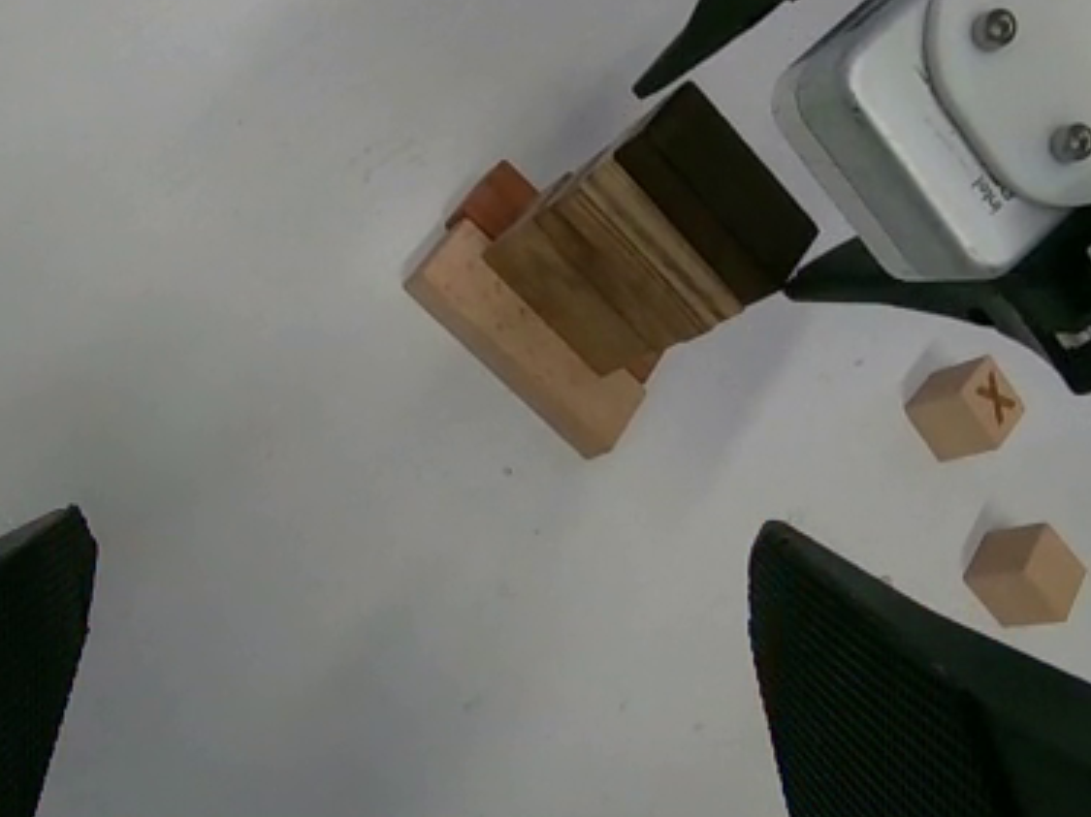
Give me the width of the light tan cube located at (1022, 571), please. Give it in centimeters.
4.4 cm.

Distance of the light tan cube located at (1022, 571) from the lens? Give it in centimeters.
45.6 cm.

